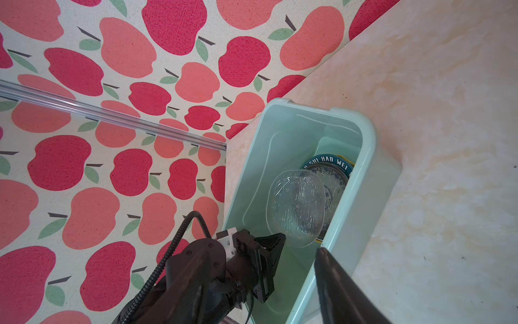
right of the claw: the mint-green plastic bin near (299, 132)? Yes
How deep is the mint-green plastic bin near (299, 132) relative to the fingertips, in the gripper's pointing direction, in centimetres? 36.6 cm
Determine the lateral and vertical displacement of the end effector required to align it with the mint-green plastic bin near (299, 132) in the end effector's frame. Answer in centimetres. 10.0 cm to the right / 6.9 cm down
